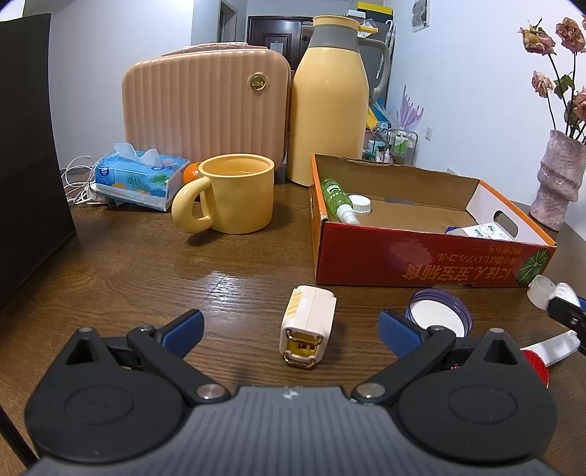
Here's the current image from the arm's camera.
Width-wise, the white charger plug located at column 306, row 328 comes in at 3.2 cm.
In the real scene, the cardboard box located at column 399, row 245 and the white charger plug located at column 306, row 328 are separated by 11.9 cm, point to point.
